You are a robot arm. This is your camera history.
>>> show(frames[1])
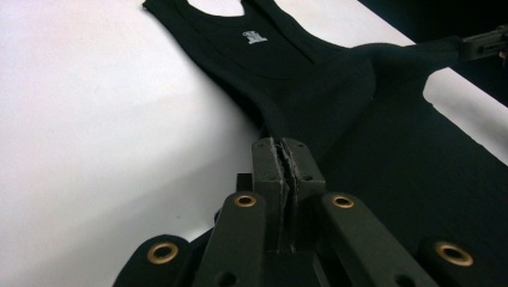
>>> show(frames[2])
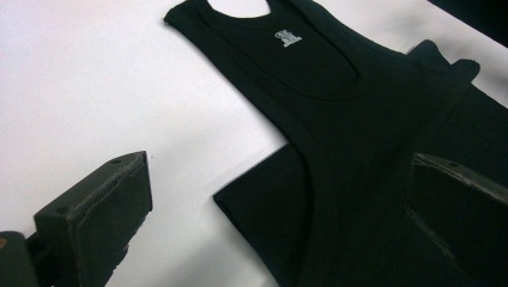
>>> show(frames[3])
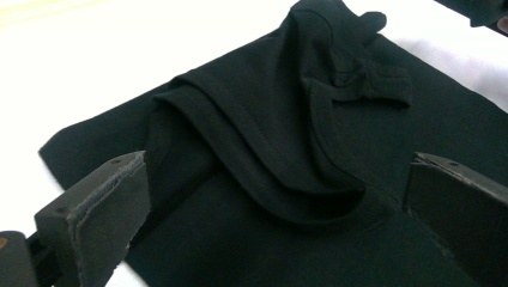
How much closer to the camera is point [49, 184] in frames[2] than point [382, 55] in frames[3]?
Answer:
16.7 centimeters
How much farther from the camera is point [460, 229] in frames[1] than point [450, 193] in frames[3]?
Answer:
16.5 centimeters
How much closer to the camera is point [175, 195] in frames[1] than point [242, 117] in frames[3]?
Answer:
2.9 centimeters
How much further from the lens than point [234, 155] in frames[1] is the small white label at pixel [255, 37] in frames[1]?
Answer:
12.5 centimeters
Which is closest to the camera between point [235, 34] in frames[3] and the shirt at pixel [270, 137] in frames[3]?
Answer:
The shirt at pixel [270, 137] in frames[3]
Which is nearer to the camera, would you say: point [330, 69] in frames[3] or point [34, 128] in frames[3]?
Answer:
Point [34, 128] in frames[3]
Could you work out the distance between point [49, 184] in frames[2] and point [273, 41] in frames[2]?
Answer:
23.4 centimeters
